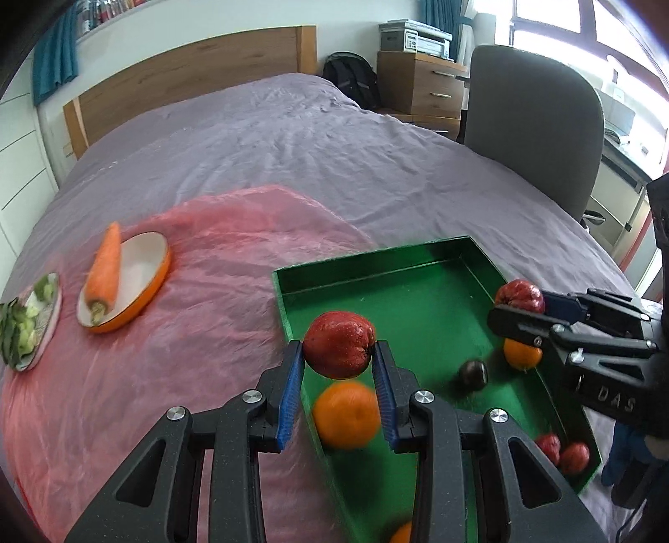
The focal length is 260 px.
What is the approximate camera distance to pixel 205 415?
7.1 cm

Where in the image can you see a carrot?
(105,272)

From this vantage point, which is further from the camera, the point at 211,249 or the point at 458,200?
the point at 458,200

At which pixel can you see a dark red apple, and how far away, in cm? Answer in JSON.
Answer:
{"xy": [339, 345], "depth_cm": 10.7}

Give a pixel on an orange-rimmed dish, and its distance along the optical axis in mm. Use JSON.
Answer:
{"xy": [138, 288], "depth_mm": 242}

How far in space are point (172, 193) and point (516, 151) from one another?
2.485 feet

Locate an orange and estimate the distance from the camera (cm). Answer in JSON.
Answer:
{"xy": [346, 414], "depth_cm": 13.7}

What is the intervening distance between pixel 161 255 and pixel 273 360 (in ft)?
0.670

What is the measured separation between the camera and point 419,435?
0.065 meters

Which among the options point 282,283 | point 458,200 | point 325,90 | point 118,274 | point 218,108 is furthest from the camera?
point 325,90

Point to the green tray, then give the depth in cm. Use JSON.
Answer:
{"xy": [376, 263], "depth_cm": 24.9}

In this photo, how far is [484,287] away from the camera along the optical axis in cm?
25.0

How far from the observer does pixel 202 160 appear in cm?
50.3

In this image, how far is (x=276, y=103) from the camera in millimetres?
836

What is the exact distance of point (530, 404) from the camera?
162 millimetres

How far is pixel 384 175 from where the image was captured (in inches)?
16.40

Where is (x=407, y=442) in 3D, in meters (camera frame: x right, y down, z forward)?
(0.022, 0.049, 0.065)

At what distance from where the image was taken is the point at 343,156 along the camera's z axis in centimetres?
47.8

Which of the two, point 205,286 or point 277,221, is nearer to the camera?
point 205,286

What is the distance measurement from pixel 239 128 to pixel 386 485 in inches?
34.55

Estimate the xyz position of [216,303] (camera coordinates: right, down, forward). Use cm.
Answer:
(-11.4, 2.0, 22.8)

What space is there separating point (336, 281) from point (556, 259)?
0.320 metres
